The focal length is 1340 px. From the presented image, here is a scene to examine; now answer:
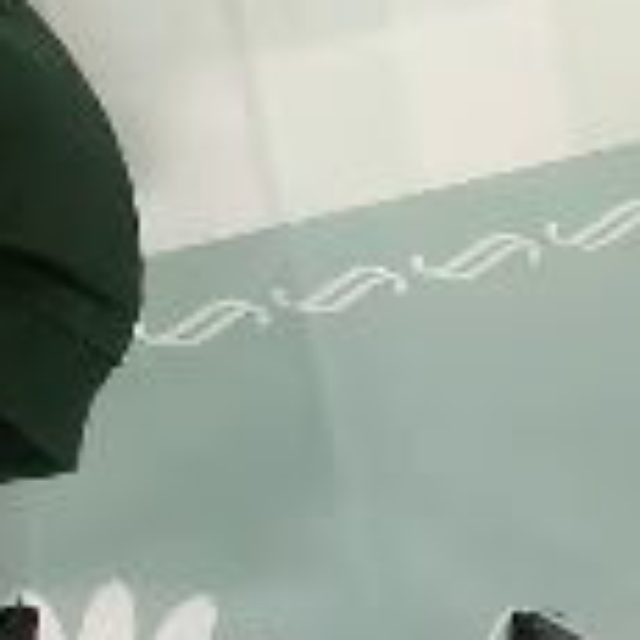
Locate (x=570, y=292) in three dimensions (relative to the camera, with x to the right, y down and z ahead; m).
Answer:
(0.061, -0.007, 0.329)

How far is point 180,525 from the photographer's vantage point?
0.317m

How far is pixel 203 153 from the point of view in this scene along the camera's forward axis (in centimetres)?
31.3

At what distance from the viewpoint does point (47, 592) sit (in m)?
0.311

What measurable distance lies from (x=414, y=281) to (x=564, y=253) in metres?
0.038

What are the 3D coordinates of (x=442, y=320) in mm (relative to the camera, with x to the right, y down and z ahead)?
(29, 0, 324)

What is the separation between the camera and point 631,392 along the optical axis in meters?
0.335

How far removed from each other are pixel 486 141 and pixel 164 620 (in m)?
0.138

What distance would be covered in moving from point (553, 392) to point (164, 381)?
0.096 metres

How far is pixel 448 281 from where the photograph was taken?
324mm

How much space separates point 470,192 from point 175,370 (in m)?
0.082

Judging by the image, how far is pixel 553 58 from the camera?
326 mm

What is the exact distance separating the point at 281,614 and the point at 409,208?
103mm

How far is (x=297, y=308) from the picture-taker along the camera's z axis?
0.318 m

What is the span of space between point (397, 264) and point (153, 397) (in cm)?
6.6

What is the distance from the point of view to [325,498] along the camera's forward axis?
0.322 meters

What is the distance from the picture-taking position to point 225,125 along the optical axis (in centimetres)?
31.3

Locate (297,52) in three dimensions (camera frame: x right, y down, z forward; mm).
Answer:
(-5, -61, 314)
